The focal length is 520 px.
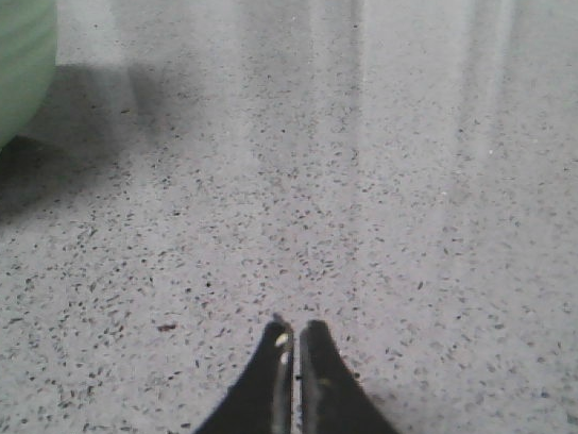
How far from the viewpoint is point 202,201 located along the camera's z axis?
0.775 ft

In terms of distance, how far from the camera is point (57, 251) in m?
0.214

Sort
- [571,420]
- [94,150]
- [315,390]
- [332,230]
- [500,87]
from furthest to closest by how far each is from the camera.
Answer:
1. [500,87]
2. [94,150]
3. [332,230]
4. [571,420]
5. [315,390]

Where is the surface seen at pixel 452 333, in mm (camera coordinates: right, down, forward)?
(52, 37, 167)

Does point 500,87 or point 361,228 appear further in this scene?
point 500,87

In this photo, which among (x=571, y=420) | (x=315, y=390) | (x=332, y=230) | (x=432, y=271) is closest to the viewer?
(x=315, y=390)

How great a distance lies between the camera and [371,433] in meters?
0.072

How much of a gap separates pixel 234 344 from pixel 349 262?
0.055 metres

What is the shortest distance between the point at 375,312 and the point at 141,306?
0.269ft

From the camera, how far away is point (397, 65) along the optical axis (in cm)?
35.0

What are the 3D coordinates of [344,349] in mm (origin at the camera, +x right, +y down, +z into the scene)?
(18, 42, 165)

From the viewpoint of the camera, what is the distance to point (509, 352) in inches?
6.32

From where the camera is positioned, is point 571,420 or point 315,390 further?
point 571,420

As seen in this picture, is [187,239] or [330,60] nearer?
[187,239]

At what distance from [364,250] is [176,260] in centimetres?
7.4

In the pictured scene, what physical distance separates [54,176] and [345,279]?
16.1 cm

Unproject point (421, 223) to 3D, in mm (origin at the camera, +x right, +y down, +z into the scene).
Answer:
(54, 3, 213)

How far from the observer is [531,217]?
21.2 cm

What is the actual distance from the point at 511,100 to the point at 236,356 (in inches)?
8.82

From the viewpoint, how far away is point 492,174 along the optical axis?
0.238m

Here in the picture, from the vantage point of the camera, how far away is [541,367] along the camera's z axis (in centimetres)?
15.6

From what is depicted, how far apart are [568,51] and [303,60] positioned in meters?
0.179

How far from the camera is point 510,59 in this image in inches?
13.64
